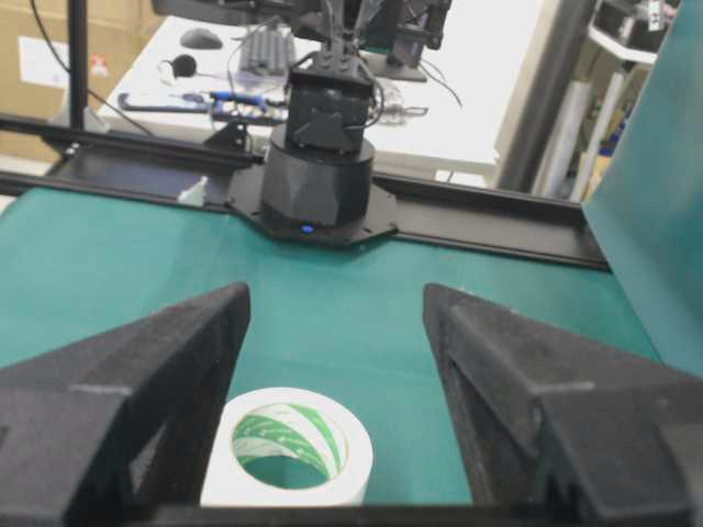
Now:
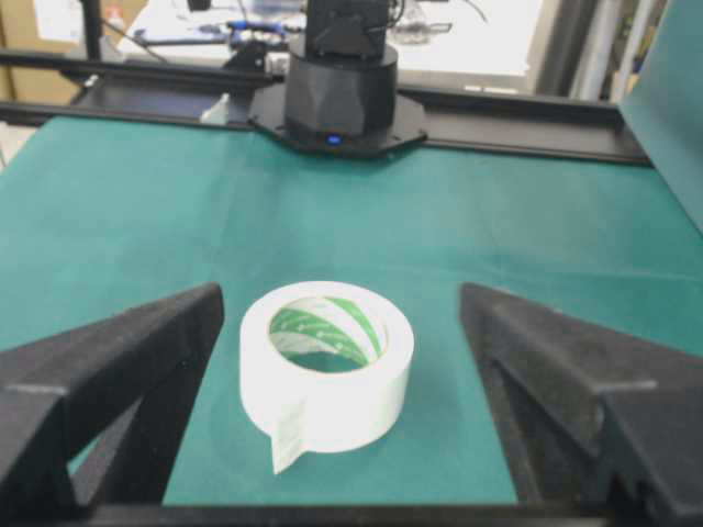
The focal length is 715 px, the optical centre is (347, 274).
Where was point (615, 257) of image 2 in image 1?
hidden
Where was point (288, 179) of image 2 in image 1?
[260, 267]
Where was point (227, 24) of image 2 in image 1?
[211, 94]
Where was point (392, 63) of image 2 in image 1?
[368, 159]
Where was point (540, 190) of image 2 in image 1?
[503, 291]
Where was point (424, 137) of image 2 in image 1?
[395, 230]
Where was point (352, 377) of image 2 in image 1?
[310, 495]
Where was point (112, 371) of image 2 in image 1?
on the gripper
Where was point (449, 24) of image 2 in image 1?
[425, 109]
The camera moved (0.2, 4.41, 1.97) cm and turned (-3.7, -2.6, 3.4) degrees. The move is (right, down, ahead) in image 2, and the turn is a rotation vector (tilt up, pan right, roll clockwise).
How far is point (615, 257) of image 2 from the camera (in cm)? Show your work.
In image 1: hidden, so can't triangulate
Depth by eye ≈ 63.1 cm
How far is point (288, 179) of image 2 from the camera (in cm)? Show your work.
In image 1: (260, 267)
Lens distortion: small
Without the rotation = (260, 267) rotated by (3.7, 2.6, -3.4) degrees = (291, 225)
Parallax in y = 225 - 179 = 46 px
Pixels from centre = 225 - 274 = -49 px
Depth = (focal length × move down - pixels from centre × move ahead) / parallax = (715 × 4.41 - (-49) × 1.97) / 46 = (3153.15 - (-96.53)) / 46 = 3249.68 / 46 = 70.6 cm
